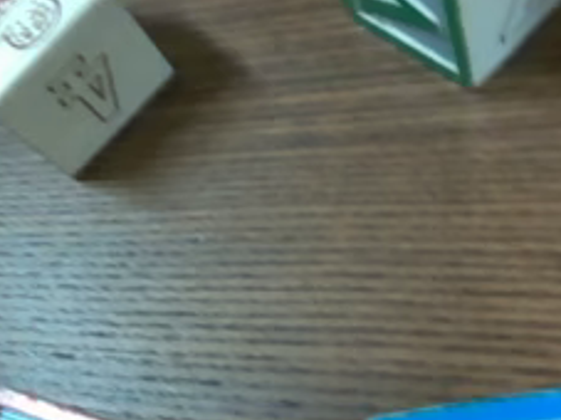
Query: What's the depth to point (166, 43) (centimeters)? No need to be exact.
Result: 17 centimeters.
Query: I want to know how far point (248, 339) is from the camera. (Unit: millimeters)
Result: 135 millimeters.
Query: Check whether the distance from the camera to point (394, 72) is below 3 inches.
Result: No.
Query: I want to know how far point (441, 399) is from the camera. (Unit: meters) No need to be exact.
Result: 0.12 meters.
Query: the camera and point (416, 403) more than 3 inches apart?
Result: Yes.
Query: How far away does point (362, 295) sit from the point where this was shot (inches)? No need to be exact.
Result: 5 inches.
